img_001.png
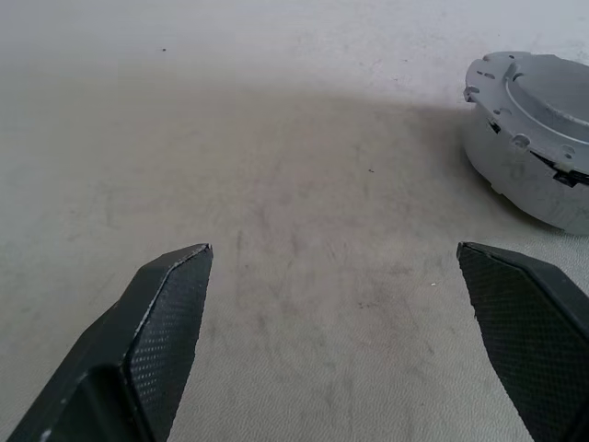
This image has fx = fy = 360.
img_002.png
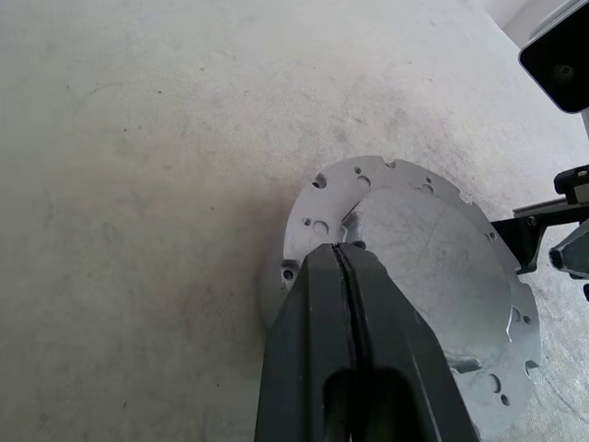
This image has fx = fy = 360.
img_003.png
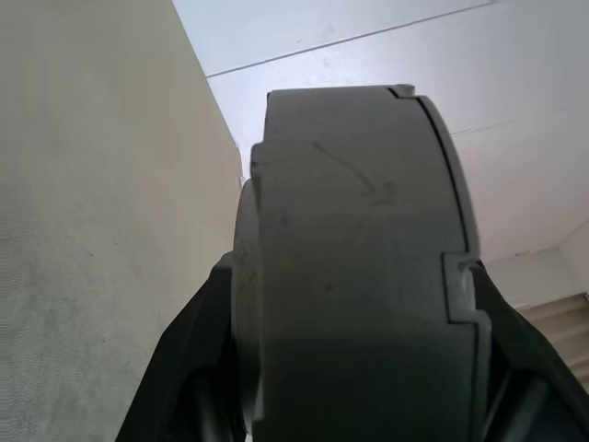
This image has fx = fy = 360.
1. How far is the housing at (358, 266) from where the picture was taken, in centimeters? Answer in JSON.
{"answer_cm": 6.1}
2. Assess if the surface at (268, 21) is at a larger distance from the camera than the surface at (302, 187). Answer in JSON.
{"answer": true}
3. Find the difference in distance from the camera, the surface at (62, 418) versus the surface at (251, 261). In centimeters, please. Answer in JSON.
{"answer_cm": 11.9}
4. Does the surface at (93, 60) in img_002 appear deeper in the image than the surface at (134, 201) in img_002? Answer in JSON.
{"answer": true}
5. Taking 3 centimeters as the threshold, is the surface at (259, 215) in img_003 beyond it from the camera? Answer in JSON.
{"answer": true}
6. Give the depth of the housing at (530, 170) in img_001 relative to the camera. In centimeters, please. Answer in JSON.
{"answer_cm": 15.4}
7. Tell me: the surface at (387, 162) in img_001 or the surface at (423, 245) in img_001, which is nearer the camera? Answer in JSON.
{"answer": "surface at (423, 245) in img_001"}
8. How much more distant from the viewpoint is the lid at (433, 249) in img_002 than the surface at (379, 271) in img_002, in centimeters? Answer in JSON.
{"answer_cm": 5.6}
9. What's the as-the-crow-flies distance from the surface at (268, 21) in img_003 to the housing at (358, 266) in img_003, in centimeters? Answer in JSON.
{"answer_cm": 75.1}
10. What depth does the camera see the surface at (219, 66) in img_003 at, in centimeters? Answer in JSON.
{"answer_cm": 74.4}
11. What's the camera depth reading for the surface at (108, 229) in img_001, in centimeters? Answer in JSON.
{"answer_cm": 15.3}
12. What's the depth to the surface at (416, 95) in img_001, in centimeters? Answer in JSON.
{"answer_cm": 22.9}
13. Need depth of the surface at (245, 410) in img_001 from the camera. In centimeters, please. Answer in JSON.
{"answer_cm": 11.1}
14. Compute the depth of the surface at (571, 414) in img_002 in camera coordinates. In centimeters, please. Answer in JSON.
{"answer_cm": 17.0}
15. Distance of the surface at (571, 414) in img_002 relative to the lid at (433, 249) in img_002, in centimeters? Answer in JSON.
{"answer_cm": 12.0}
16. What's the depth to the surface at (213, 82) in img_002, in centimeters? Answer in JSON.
{"answer_cm": 17.2}
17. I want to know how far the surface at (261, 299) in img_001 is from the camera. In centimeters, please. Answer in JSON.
{"answer_cm": 13.6}
